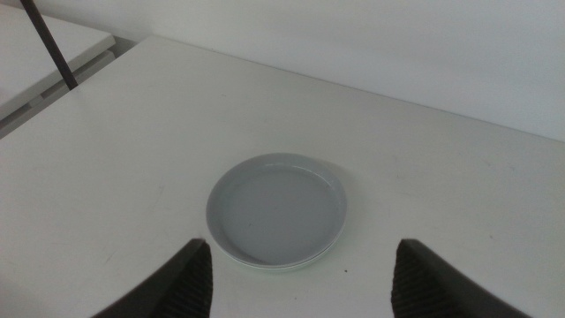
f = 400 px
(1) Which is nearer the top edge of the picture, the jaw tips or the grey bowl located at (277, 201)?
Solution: the grey bowl located at (277, 201)
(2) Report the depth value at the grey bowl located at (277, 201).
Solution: around 0.548 m
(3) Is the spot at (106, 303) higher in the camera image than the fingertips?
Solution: no
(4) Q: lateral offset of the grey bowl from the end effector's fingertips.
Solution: left by 0.013 m
